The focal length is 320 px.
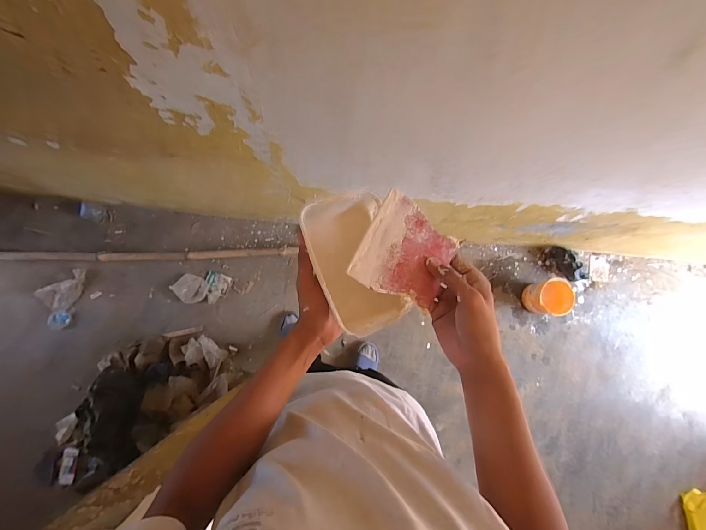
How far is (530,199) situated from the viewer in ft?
3.322

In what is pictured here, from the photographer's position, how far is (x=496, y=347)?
338mm

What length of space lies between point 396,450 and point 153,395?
4.005ft

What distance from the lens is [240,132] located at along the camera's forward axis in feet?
2.520

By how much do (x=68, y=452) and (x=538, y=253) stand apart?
217.9 centimetres

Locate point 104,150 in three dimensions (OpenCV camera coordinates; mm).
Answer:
(-715, -331, 930)

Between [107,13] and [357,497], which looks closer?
[357,497]

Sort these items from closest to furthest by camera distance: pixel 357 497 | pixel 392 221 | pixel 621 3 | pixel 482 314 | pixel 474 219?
pixel 357 497 < pixel 482 314 < pixel 392 221 < pixel 621 3 < pixel 474 219

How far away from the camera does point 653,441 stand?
4.855 feet

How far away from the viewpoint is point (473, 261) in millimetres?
1516

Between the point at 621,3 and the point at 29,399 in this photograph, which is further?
the point at 29,399

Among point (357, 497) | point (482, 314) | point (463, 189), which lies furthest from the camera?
point (463, 189)

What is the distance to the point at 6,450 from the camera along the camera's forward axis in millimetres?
1312

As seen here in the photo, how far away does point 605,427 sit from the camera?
1.499 metres

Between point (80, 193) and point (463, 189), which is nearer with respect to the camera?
point (463, 189)

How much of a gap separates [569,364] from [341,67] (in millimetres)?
1593

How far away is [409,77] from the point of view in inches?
23.03

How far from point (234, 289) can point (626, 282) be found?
1838mm

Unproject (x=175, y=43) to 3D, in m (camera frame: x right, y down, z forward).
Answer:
(-0.284, -0.354, 0.516)

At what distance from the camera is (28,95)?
0.778m

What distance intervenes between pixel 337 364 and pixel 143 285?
922mm

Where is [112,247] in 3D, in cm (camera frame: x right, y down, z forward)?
(-114.1, -8.2, 153.2)

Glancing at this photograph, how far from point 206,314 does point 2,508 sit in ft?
3.345
